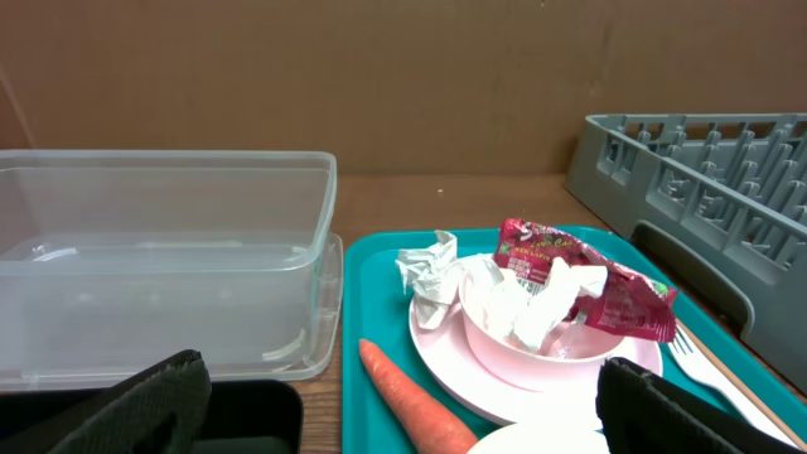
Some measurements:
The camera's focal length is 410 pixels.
Ignoring left-right and up-down, how far ahead of the fingers along the gripper's pointing direction is the teal tray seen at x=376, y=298 in cm?
23.2

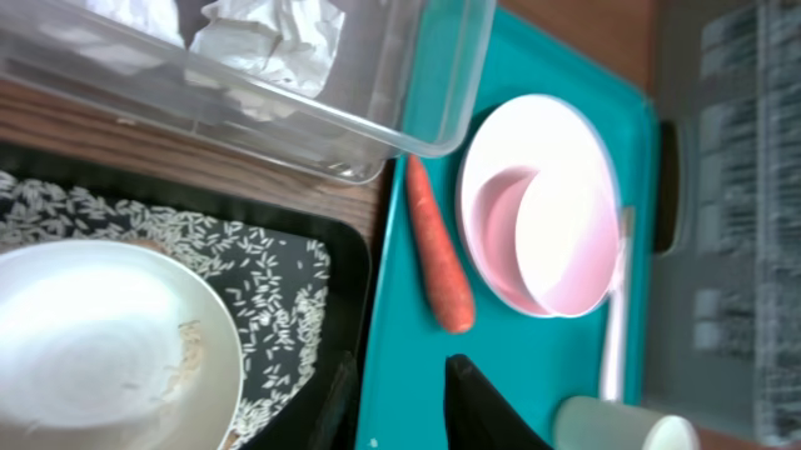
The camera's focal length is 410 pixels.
Ignoring left-right and up-down, how far ahead of the fingers along the gripper's pointing direction is the white bowl seen at x=120, y=358 in cm?
8.4

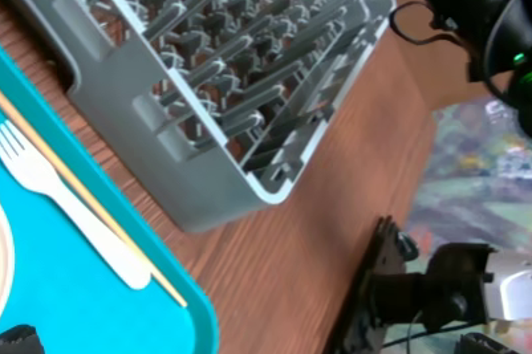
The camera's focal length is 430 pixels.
Ignoring left-right and up-down, how far ahead of the fingers along the gripper's pointing direction is the white fork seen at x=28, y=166 in cm?
21.2

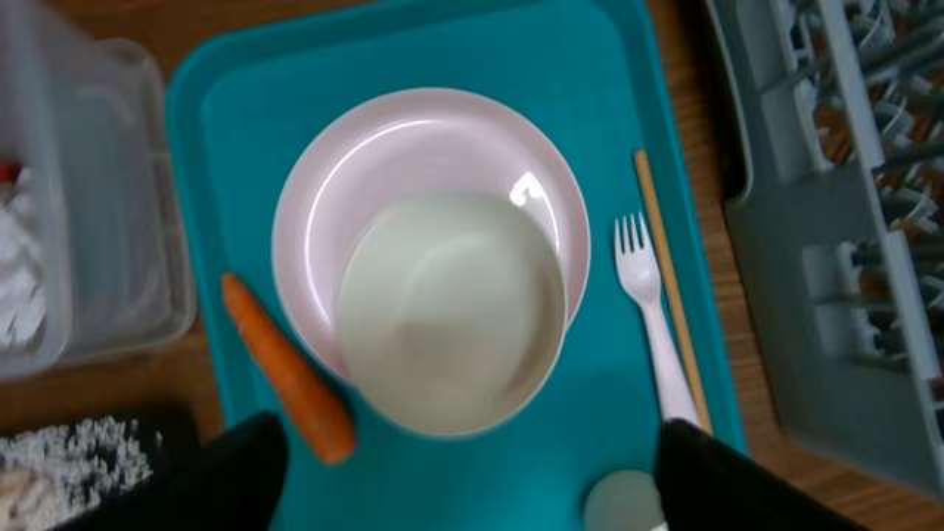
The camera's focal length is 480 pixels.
Ignoring left-right and up-down, how far ahead of the fingers along the gripper's pointing direction is the white bowl seen at x=453, y=300 in cm?
16.8

